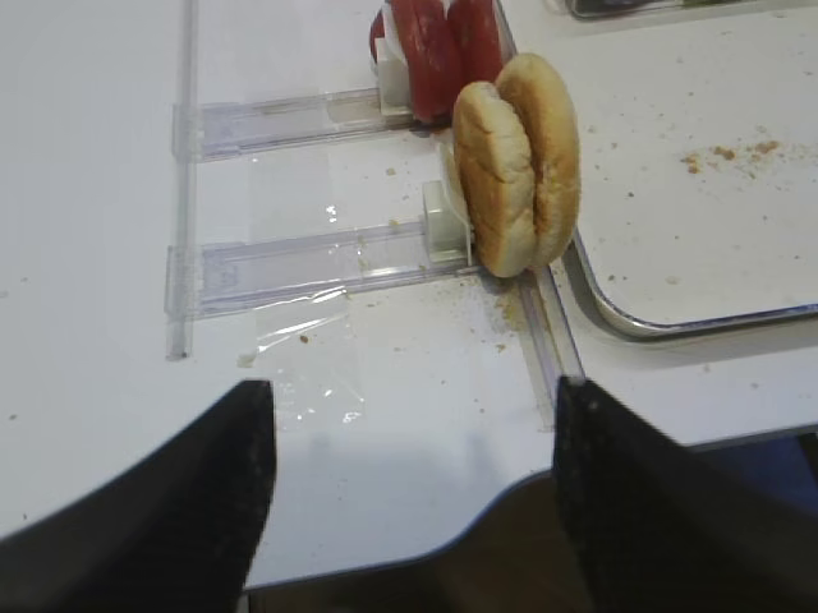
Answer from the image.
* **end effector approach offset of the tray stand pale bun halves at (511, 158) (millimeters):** 138
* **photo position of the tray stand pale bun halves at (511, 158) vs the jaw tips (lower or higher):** higher
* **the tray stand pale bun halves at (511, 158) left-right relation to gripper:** right
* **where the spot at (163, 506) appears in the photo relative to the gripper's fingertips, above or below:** below
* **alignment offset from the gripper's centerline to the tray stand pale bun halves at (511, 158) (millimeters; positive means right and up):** [39, 25]
